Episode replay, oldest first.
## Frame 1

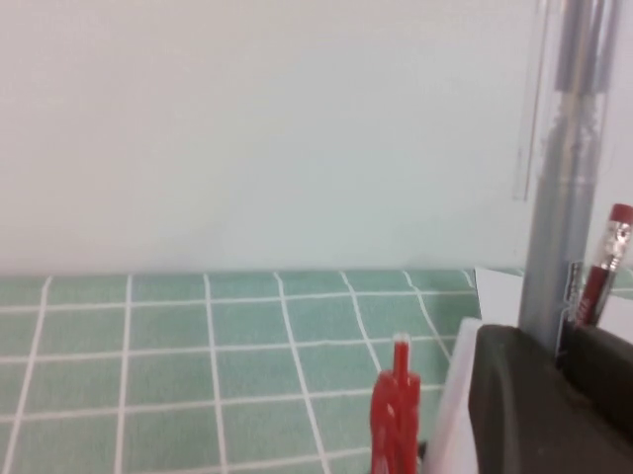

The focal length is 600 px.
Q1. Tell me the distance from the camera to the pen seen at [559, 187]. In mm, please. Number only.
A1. 104

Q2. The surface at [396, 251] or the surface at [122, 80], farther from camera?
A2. surface at [396, 251]

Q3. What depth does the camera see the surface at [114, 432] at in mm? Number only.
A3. 300

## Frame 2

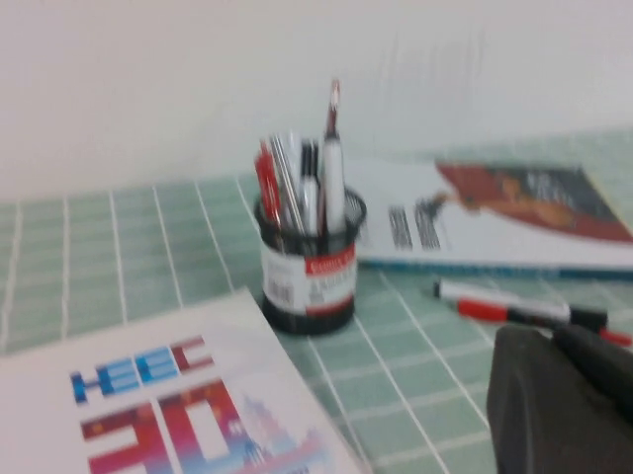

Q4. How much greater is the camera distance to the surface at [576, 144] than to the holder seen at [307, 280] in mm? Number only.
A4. 356

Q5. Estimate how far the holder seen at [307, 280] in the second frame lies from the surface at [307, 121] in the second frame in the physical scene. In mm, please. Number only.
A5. 311

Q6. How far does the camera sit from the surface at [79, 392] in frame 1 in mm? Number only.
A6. 320

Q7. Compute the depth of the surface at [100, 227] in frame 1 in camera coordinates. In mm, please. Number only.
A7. 398

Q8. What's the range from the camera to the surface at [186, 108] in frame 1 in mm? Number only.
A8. 360

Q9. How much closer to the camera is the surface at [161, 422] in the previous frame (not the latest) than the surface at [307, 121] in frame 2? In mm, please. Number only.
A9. 427

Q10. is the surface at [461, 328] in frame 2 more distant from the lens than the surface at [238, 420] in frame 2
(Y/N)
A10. Y

